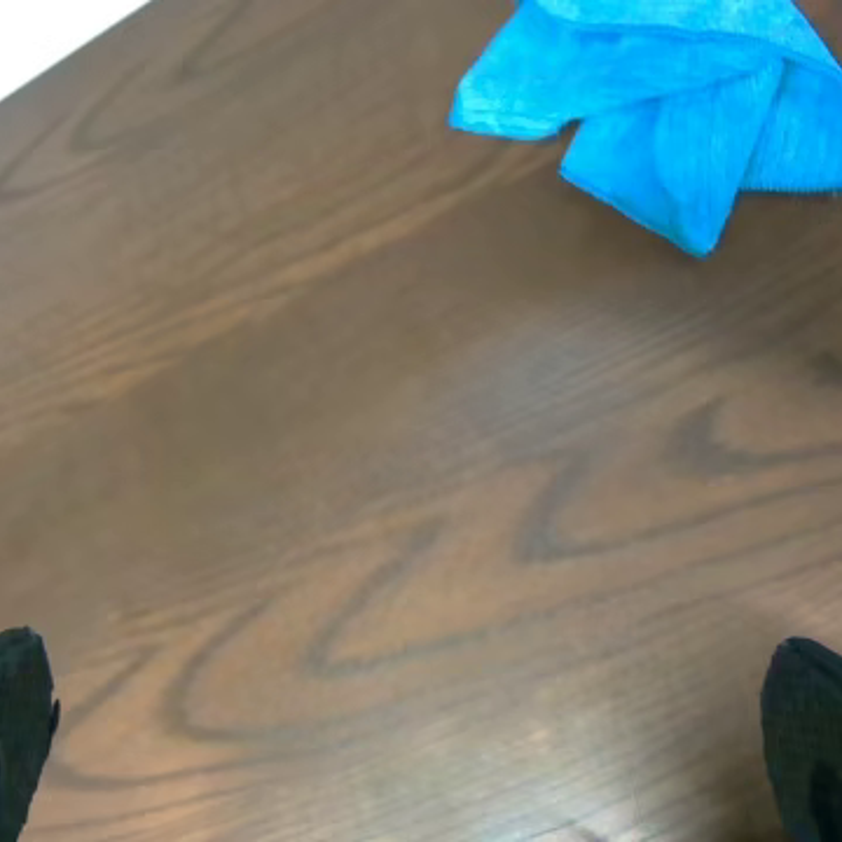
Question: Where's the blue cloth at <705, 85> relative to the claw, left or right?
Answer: right

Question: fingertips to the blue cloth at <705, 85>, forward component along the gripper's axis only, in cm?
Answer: 37.9

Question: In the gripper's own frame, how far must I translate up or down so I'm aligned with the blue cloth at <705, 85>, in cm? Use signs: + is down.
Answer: -6.5

